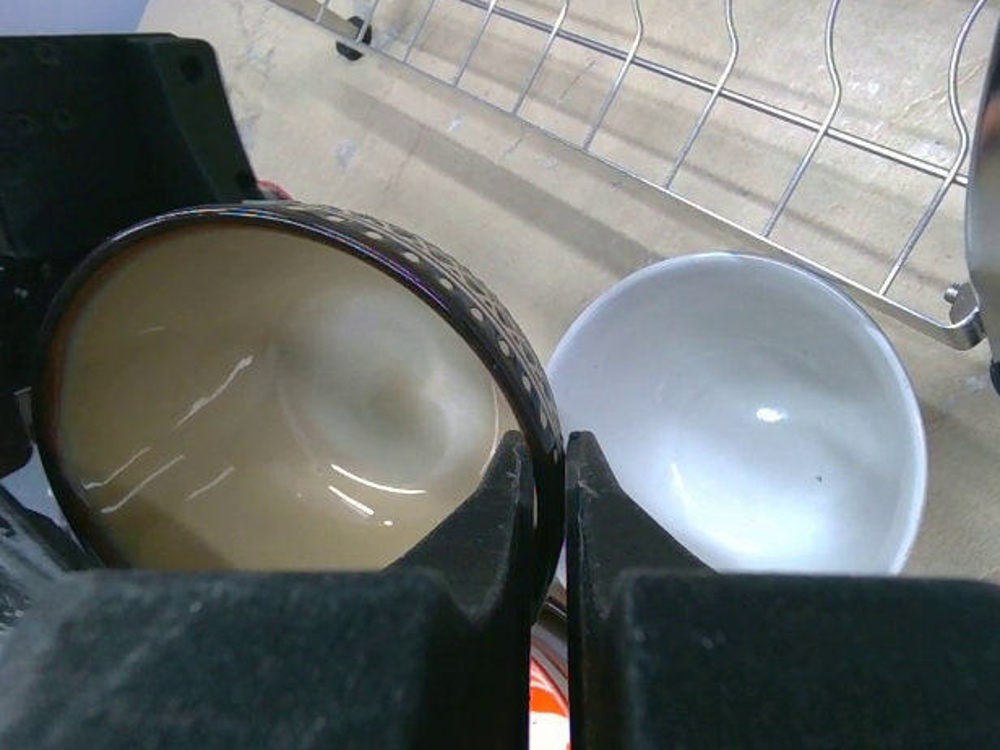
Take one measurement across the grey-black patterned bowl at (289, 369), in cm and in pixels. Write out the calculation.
Actual size ~ 10.4 cm
Opposite edges: (39, 368), (557, 418)
Apparent size = sqrt((557 - 39)**2 + (418 - 368)**2) = 520 px
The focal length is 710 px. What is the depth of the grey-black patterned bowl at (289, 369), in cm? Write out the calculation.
Depth = focal length * actual size / apparent size = 710 * 10.4 / 520 = 14.2 cm
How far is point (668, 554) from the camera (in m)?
0.084
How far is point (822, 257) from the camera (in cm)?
24.2
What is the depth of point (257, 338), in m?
0.148
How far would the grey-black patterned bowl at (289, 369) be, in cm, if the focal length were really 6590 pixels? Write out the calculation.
Depth = focal length * actual size / apparent size = 6590 * 10.4 / 520 = 131.8 cm
